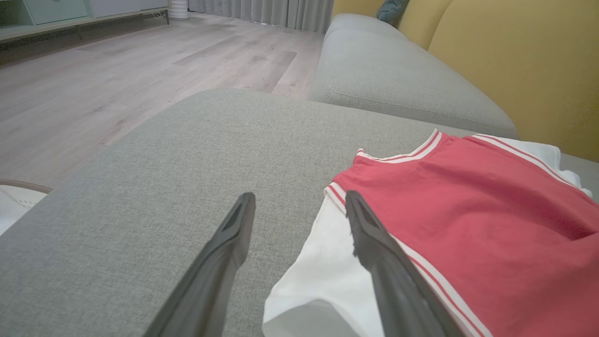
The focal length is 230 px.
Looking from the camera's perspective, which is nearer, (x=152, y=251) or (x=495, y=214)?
(x=152, y=251)

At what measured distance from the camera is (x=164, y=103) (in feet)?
3.626

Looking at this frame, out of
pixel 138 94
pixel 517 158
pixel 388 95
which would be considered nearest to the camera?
pixel 517 158

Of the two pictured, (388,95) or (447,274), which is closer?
(447,274)

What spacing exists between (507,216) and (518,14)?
94.0 cm

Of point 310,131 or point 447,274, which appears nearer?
point 447,274

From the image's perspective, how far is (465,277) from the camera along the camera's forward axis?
16.3 cm

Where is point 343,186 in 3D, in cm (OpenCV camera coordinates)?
(4.3, 0.7, 22.2)

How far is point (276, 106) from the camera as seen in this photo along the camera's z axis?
0.376 meters

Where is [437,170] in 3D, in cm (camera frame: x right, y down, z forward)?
(14.6, -0.9, 23.8)

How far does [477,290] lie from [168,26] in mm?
3243

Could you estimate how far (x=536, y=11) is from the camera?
0.638 metres

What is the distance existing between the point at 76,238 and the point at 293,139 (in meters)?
0.229

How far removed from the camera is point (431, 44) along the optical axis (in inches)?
51.68

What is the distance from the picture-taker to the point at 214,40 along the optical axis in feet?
7.147

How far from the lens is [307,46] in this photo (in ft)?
8.250

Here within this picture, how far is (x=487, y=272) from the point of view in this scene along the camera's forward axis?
0.546 ft

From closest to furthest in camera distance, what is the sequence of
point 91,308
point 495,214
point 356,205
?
point 356,205 → point 91,308 → point 495,214

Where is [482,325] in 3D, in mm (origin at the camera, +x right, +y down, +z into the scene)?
(118, 95, 140)

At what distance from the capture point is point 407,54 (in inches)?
36.75

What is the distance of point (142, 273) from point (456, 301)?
0.218 metres

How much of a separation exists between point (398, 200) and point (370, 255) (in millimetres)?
154

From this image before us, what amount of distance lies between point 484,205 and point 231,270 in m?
0.241
